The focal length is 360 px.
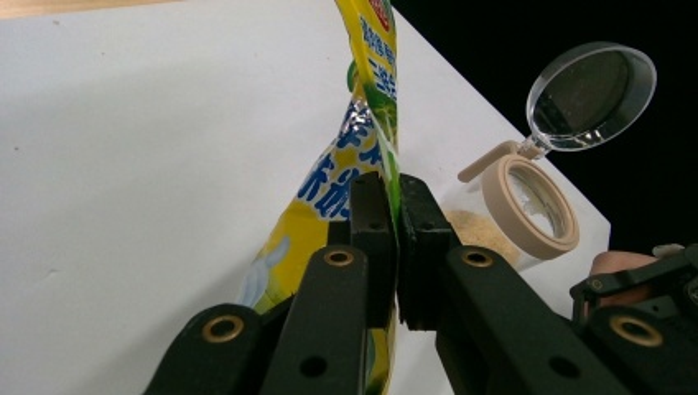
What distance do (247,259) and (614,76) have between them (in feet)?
0.92

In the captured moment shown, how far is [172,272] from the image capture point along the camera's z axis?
0.646 ft

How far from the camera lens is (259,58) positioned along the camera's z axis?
32.4 cm

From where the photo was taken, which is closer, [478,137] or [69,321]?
[69,321]

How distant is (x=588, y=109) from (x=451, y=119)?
0.18 meters

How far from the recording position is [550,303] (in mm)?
347

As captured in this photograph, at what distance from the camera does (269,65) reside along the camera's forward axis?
0.33 metres

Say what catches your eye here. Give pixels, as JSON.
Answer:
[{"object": "pouch", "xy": [371, 124]}]

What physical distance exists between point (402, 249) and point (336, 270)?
0.073 ft

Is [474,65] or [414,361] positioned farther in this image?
[474,65]

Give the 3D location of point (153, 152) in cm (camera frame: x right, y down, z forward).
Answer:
(-12.5, -2.9, 22.8)

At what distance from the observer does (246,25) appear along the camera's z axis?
1.113 feet

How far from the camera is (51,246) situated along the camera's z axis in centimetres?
17.6

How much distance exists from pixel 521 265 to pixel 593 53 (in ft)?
0.48

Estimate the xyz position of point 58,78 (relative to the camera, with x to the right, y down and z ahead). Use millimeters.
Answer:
(-182, -75, 222)

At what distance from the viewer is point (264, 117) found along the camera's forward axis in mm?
291

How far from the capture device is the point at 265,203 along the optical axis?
24.9 cm

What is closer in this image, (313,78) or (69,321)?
(69,321)
